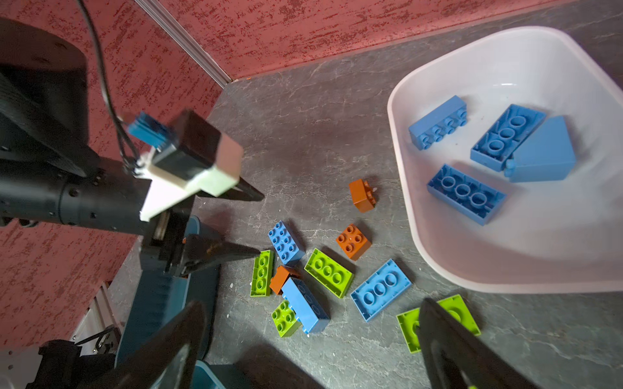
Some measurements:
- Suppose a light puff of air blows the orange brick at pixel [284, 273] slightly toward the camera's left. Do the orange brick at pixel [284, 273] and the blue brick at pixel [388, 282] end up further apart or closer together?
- Further apart.
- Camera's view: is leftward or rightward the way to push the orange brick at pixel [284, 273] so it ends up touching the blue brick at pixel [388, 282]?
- Rightward.
